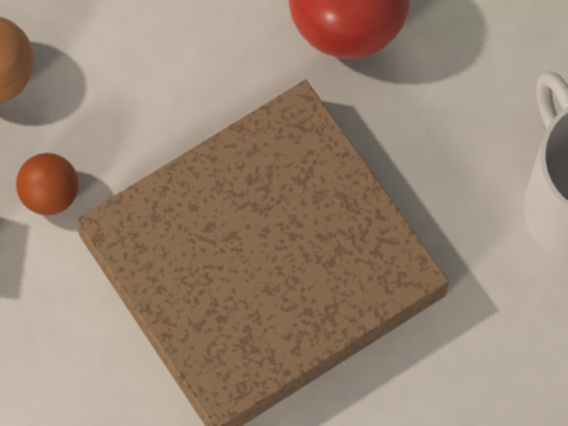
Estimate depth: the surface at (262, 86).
1.55 metres.
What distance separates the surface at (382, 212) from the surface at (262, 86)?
0.13 metres.
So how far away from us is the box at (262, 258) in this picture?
1.47 metres.
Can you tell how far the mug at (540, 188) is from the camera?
1.45 metres.
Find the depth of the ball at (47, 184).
1.48 metres.
